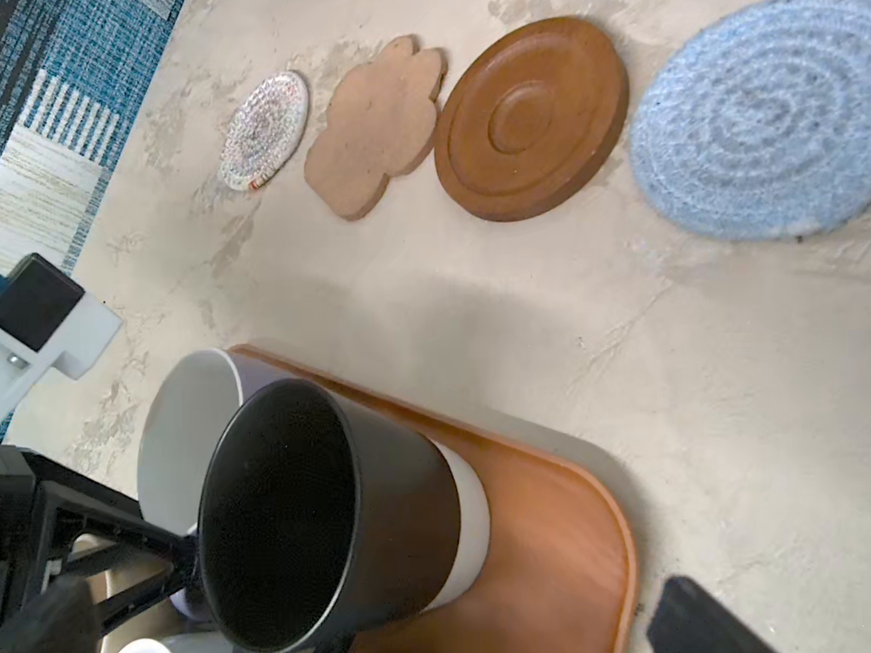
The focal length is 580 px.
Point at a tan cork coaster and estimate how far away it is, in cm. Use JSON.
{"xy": [380, 112], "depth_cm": 39.8}
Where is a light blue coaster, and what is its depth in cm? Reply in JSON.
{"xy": [802, 105], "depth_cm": 22.8}
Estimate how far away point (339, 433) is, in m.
0.259
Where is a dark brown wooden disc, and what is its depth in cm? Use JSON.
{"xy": [529, 126], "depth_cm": 31.2}
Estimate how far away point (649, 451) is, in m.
0.232
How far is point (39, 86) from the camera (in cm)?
70.8
